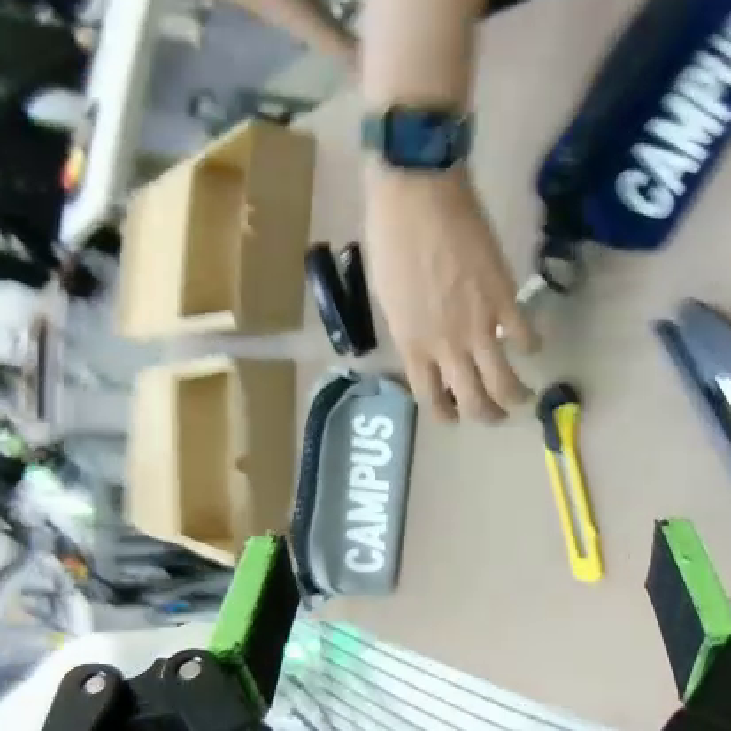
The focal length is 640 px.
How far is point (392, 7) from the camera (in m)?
0.33
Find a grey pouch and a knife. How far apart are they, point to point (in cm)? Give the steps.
Grey pouch: at (356, 482), depth ≈ 58.8 cm
Knife: at (572, 492), depth ≈ 46.1 cm
Difference across the image ≈ 17.3 cm
Depth difference = 58.8 − 46.1 = 12.7 cm
Total distance = √(difference across the image² + depth difference²) = √(17.3² + 12.7²) = 21.5 cm
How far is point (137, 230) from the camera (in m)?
0.95
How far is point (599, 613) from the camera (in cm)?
43.8
